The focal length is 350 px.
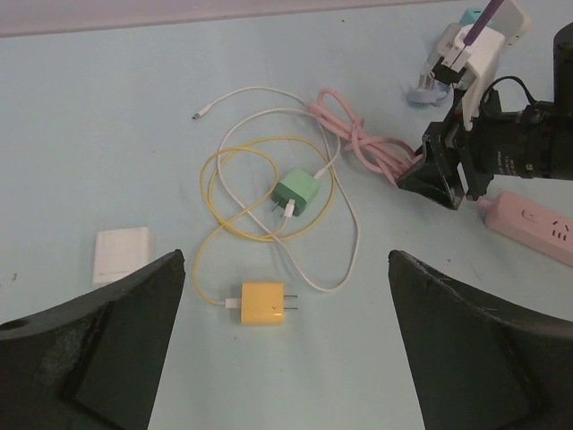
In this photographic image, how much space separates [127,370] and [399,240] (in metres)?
0.359

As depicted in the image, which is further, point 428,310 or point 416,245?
point 416,245

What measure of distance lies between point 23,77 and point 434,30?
63.6 cm

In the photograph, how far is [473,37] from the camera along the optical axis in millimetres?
271

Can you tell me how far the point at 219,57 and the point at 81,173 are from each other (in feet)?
0.850

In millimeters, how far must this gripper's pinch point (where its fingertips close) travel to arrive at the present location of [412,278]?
53

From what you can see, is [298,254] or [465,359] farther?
[298,254]

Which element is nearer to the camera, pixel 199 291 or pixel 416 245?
pixel 199 291

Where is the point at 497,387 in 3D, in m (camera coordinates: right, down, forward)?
(0.043, 0.035, 0.071)

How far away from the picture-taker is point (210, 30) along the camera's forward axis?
0.548 m

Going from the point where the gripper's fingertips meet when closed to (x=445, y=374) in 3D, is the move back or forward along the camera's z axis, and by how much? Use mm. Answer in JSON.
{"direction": "back", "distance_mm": 54}

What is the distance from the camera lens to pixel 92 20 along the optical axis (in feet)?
1.789

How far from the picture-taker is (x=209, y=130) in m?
0.461

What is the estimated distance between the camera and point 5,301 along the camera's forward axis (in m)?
0.350

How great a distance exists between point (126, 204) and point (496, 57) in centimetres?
39.8

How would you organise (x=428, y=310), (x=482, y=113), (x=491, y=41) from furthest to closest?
(x=482, y=113), (x=491, y=41), (x=428, y=310)

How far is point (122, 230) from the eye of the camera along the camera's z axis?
1.178 ft

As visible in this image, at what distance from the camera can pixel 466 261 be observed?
0.406 m

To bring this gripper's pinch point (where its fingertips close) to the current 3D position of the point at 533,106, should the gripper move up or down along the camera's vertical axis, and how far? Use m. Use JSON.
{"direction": "up", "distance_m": 0.111}

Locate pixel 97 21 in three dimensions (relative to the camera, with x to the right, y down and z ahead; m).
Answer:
(-0.305, -0.310, 0.548)

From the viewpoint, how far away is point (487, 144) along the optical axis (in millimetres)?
312

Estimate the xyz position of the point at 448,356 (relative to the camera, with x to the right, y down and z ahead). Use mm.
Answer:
(42, 37, 93)

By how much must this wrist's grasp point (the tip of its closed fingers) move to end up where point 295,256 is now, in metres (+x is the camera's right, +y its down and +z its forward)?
(0.008, 0.026, 0.244)

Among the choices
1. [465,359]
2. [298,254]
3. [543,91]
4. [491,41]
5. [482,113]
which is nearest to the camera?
[465,359]

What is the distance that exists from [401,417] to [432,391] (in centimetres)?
27.4

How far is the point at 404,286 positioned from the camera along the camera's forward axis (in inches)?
5.03

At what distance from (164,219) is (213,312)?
0.122m
